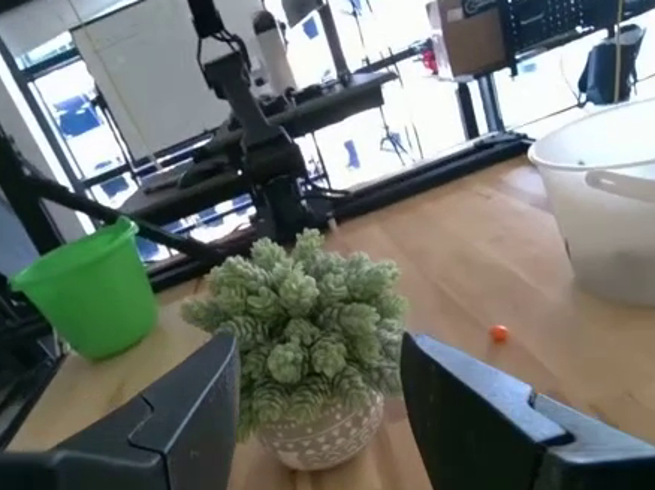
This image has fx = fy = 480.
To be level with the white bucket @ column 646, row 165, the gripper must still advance 197mm.
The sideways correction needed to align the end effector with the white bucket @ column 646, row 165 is 209mm to the right.
